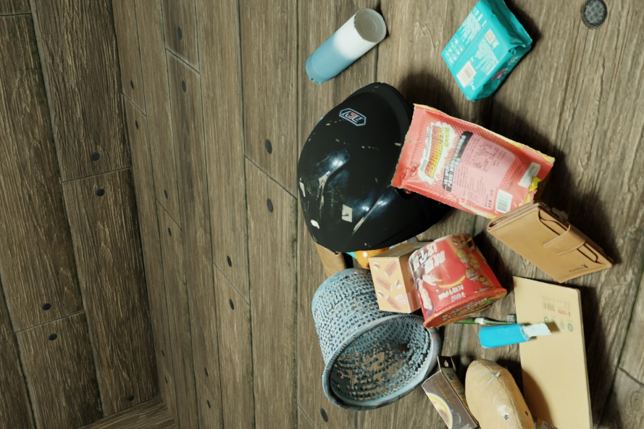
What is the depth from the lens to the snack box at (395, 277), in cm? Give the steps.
Opposite edges: (404, 242), (404, 313)
Physical span across the line of sight: about 12.1 cm
Span in the image = 313 - 242 = 71 px
Focal length: about 660 px
Distance from the camera = focal length * physical span / span in the image = 660 * 12.1 / 71 = 112.5 cm
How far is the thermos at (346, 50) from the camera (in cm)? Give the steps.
Opposite edges: (308, 77), (382, 16)
Physical span across the line of sight: about 17.4 cm
Span in the image = sqrt((382 - 308)^2 + (77 - 16)^2) = 96 px
Distance from the camera = focal length * physical span / span in the image = 660 * 17.4 / 96 = 119.6 cm
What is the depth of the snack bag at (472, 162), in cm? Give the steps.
Opposite edges: (402, 145), (537, 192)
Physical span across the line of sight: about 19.6 cm
Span in the image = sqrt((537 - 402)^2 + (192 - 145)^2) = 143 px
Distance from the camera = focal length * physical span / span in the image = 660 * 19.6 / 143 = 90.5 cm
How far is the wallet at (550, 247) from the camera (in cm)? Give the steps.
Opposite edges: (487, 227), (612, 265)
Physical span across the line of sight: about 17.0 cm
Span in the image = sqrt((612 - 487)^2 + (265 - 227)^2) = 131 px
Distance from the camera = focal length * physical span / span in the image = 660 * 17.0 / 131 = 85.6 cm
